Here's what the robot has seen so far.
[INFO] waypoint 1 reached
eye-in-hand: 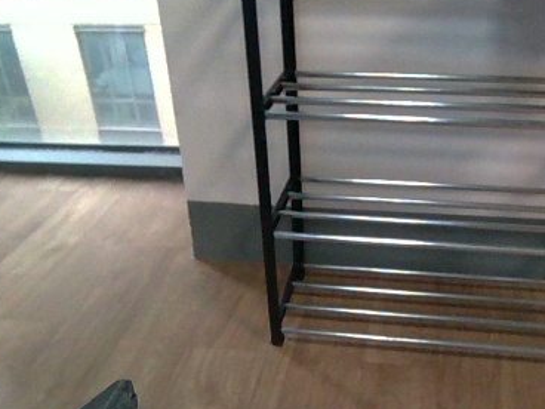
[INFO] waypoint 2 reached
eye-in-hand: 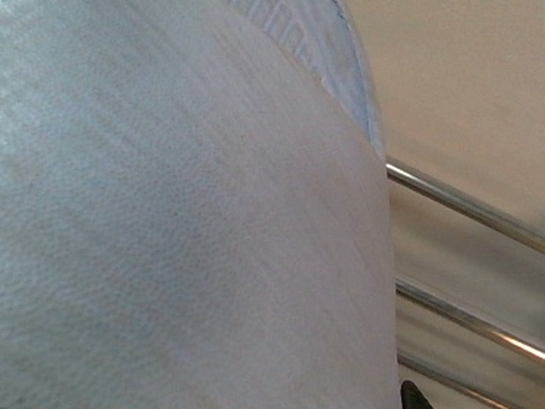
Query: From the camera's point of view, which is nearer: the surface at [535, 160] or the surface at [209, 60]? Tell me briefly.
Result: The surface at [209, 60] is the nearer one.
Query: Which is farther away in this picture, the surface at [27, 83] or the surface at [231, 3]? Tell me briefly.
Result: The surface at [231, 3] is further.
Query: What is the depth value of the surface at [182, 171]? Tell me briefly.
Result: It's about 67 millimetres away.
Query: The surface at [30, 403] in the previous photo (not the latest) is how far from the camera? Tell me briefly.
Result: It's 807 millimetres away.
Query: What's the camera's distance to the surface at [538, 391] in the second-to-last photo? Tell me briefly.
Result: That's 749 millimetres.
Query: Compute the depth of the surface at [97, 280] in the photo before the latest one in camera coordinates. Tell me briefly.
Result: Around 1072 millimetres.
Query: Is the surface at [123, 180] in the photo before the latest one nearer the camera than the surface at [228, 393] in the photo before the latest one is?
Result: Nope.
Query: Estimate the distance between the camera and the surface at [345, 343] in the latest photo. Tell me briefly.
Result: 72 millimetres or so.
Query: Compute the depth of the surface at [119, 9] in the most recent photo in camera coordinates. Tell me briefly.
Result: Roughly 75 millimetres from the viewpoint.
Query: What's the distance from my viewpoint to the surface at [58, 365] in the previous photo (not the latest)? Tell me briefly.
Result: 874 millimetres or so.
